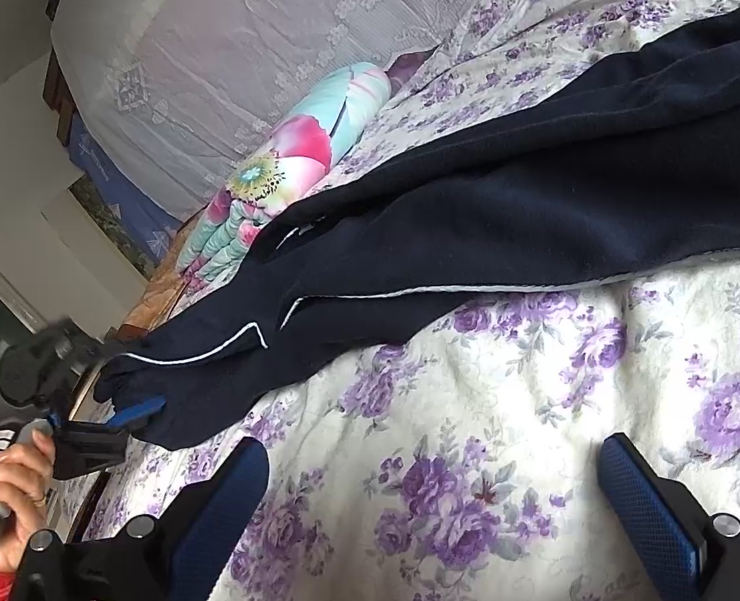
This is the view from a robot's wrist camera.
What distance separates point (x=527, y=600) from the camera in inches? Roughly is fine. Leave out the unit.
3
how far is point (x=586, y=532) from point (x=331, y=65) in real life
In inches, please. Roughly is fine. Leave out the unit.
36
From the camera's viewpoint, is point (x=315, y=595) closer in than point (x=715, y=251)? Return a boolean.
false
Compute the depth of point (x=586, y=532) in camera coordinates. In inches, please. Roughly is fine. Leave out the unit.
3
